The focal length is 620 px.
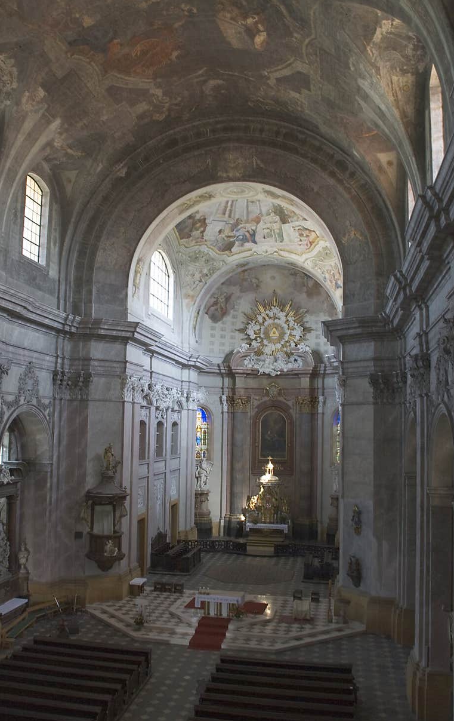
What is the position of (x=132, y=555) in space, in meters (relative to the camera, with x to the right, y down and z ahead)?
(-3.02, 6.23, 19.75)

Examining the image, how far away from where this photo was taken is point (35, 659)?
12.2 metres

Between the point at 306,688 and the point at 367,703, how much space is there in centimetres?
176

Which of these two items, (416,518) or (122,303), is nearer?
(416,518)

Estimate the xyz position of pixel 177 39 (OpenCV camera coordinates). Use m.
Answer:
(-1.14, -7.33, 14.45)

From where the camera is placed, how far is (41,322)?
17.1m

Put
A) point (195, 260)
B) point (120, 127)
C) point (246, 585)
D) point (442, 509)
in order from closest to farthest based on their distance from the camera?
point (442, 509) → point (120, 127) → point (246, 585) → point (195, 260)

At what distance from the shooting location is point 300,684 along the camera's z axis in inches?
454

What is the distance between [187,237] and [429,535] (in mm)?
17575

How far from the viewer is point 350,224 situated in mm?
18739

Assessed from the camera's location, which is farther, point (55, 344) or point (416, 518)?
point (55, 344)

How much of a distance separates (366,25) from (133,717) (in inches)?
522

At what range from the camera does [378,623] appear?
16597 millimetres

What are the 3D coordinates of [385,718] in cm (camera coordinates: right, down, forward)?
(300, 677, 1168)

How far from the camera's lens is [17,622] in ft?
51.6

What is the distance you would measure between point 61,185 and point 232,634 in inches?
538

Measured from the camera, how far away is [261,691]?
36.6 feet

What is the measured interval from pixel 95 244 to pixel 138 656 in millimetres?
12026

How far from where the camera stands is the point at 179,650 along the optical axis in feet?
49.8

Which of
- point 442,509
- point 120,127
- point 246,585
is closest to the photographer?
point 442,509

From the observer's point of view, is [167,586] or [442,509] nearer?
[442,509]

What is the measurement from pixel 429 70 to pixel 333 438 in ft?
69.6

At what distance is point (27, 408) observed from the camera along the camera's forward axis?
55.3 ft
